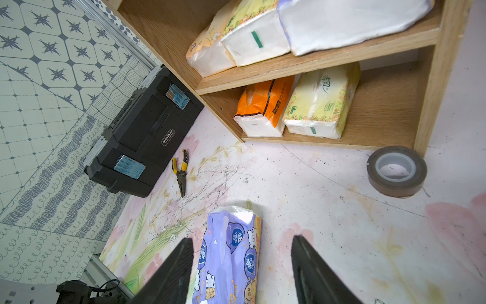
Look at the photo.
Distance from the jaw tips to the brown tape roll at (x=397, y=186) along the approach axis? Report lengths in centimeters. 10.1 cm
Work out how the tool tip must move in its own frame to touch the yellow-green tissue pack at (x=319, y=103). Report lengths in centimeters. 12.5 cm to the right, 2.6 cm up, 21.2 cm forward
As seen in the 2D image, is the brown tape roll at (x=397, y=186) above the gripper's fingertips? yes
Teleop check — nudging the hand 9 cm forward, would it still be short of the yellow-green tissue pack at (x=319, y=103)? yes
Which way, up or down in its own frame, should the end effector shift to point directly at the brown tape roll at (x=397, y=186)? down
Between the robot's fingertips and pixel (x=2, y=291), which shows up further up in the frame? the robot's fingertips
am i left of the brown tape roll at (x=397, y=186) yes
